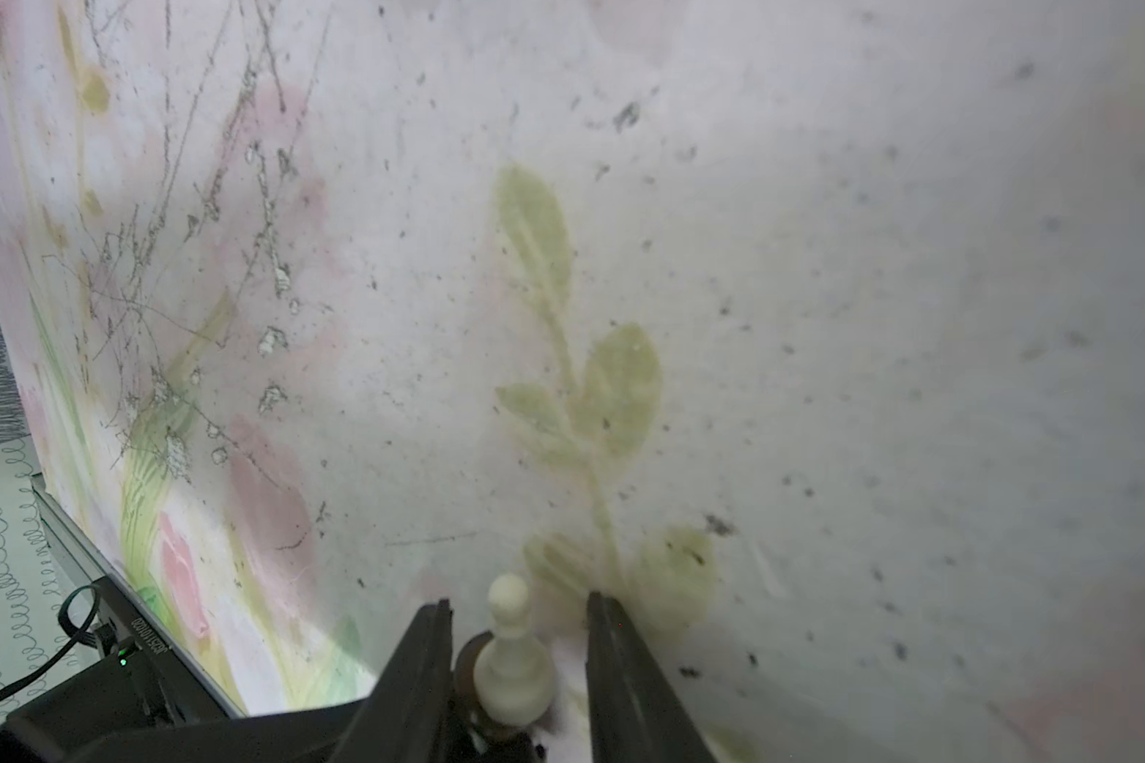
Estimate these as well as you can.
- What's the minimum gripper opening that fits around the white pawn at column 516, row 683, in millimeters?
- 14 mm
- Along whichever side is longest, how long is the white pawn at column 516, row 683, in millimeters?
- 30 mm
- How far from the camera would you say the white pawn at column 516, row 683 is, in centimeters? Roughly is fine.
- 10 cm
